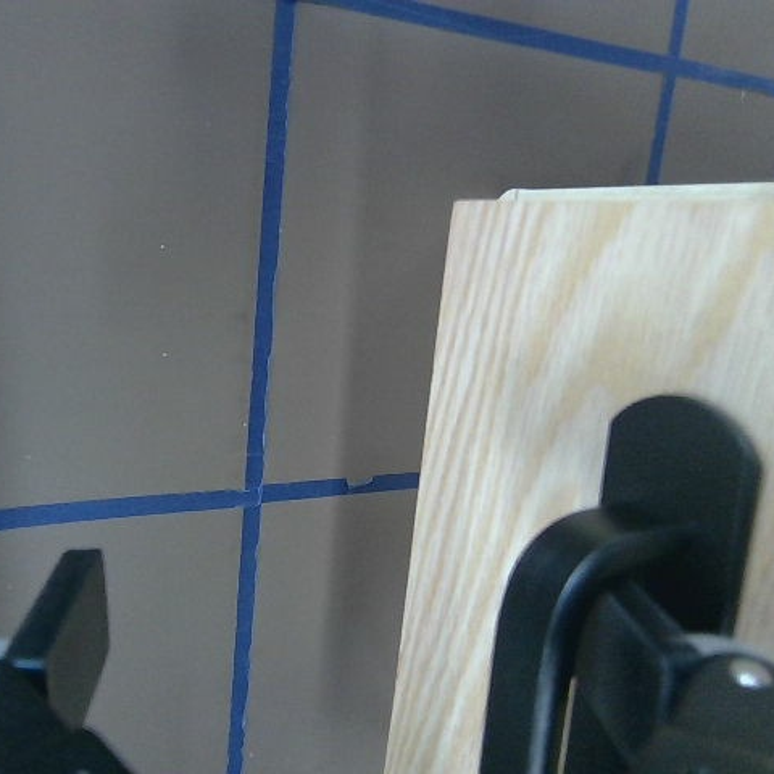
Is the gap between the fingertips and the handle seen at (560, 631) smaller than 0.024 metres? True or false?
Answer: false
